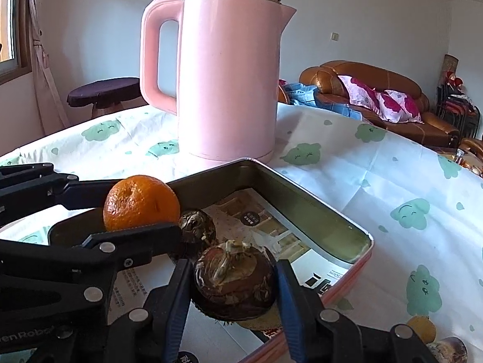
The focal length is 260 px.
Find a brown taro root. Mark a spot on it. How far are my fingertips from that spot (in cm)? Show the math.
Where the fingertips would meet: pixel (233, 271), depth ≈ 12.9 cm
Brown taro root: pixel (234, 275), depth ≈ 10.3 cm
Forward = object depth - fingertip depth = 10.3 - 12.9 = -2.6 cm
Right of the fingertips ≈ 0.0 cm
Down from the fingertips ≈ -0.6 cm
Distance = √(forward² + right² + down²) = √((-2.6)² + 0.0² + (-0.6)²) = 2.7 cm
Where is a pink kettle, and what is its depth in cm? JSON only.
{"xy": [231, 27], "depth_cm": 22.6}
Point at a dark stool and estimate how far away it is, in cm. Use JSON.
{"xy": [107, 94], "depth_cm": 157.6}
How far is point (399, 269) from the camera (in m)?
0.196
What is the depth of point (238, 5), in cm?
21.1
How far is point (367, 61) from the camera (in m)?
2.468
